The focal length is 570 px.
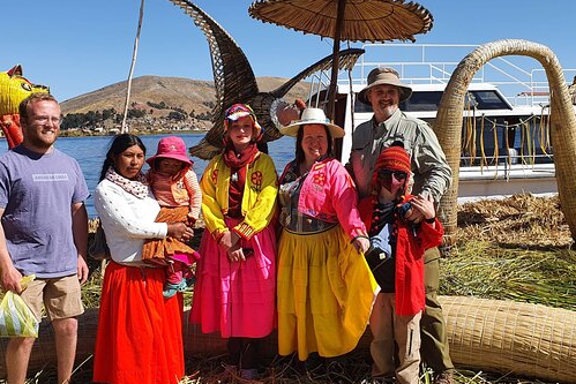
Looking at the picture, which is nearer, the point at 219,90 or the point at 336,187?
the point at 336,187

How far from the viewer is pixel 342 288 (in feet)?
10.0

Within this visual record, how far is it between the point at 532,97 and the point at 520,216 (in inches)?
194

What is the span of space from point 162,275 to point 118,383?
594 mm

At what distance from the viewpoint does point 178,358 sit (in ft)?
10.3

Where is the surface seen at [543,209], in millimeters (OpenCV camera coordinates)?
(3613, 244, 8381)

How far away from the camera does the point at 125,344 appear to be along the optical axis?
9.60ft

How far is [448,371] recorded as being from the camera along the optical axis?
10.2 feet

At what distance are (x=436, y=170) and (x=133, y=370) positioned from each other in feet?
6.21

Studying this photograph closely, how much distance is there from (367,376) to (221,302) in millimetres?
936

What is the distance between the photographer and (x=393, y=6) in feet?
13.2

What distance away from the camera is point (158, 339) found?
9.81ft

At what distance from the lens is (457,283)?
484cm

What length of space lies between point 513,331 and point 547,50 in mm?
3758

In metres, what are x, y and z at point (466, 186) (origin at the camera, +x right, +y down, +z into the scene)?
(3.53, -0.12, 11.59)

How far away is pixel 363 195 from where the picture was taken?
311cm

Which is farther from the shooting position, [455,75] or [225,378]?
[455,75]

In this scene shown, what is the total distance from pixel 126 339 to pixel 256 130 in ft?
4.32

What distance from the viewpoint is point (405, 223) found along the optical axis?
287 centimetres

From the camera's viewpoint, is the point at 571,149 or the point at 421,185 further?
the point at 571,149

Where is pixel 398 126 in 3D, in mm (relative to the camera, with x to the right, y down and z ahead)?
(581, -347, 3050)

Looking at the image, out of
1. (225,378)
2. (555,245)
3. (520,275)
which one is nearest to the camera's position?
(225,378)

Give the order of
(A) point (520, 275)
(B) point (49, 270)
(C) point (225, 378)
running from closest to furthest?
(B) point (49, 270) → (C) point (225, 378) → (A) point (520, 275)
